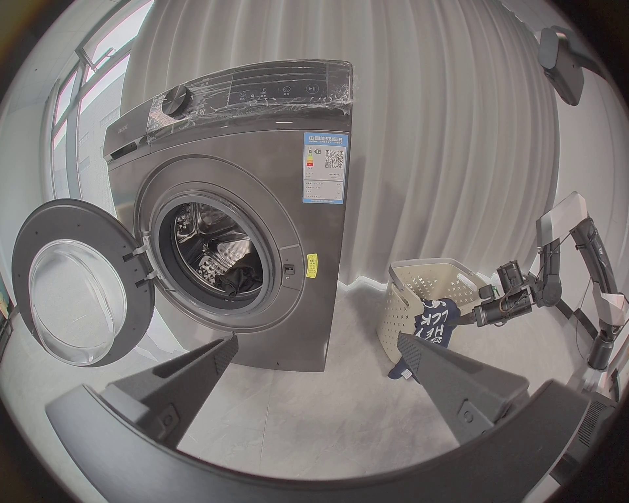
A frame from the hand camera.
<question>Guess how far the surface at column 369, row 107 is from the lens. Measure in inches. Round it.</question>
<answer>22</answer>
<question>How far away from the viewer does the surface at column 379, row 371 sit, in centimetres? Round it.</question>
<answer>54</answer>
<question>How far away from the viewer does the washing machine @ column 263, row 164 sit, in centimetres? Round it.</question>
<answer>24</answer>
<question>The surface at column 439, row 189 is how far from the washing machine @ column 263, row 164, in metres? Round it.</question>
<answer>0.89</answer>
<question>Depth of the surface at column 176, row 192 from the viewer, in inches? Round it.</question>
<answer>11</answer>
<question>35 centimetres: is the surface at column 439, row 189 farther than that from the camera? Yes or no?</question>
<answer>Yes</answer>
